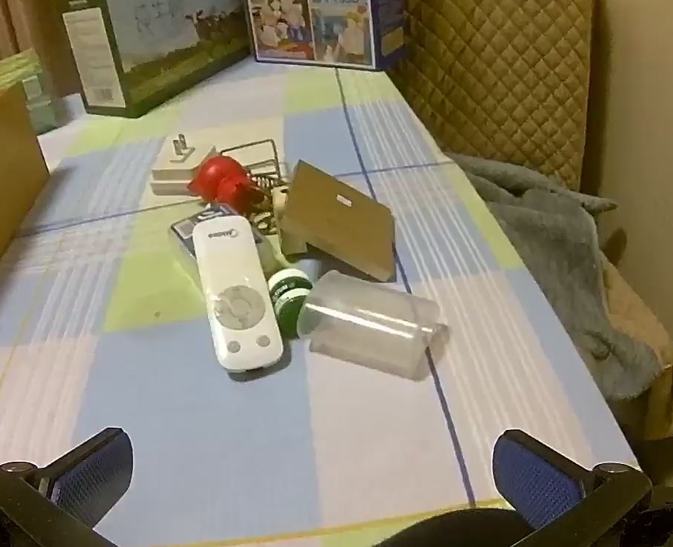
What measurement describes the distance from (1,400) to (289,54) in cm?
66.2

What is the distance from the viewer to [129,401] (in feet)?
1.06

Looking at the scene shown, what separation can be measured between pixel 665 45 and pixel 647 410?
1.928 ft

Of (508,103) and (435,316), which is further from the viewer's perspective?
(508,103)

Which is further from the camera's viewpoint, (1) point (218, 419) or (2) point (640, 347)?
(2) point (640, 347)

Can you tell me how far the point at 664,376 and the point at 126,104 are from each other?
864 millimetres

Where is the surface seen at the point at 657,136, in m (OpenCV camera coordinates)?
(0.554, -0.241, 0.823)

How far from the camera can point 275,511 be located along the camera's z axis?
259 mm

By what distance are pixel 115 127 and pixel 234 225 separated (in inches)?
17.02

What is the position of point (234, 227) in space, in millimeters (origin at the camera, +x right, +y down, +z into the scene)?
(-71, -32, 381)

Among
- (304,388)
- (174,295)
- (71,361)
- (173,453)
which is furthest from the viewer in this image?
(174,295)

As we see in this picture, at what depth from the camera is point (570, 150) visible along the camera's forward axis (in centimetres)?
95.4

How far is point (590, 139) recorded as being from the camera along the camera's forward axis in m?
1.04

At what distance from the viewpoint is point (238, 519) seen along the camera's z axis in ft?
0.84

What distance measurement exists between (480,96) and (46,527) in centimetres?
94.1

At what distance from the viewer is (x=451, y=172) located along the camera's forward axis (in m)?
0.52

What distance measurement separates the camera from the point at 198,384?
1.091 feet

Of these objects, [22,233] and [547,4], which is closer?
[22,233]

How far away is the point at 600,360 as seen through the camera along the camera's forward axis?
68.3 centimetres

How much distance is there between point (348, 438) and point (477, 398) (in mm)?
78

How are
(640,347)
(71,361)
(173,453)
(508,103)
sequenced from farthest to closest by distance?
1. (508,103)
2. (640,347)
3. (71,361)
4. (173,453)

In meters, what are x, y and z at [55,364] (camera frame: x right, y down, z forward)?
(-0.200, 0.063, 0.356)

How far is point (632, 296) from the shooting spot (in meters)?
0.81
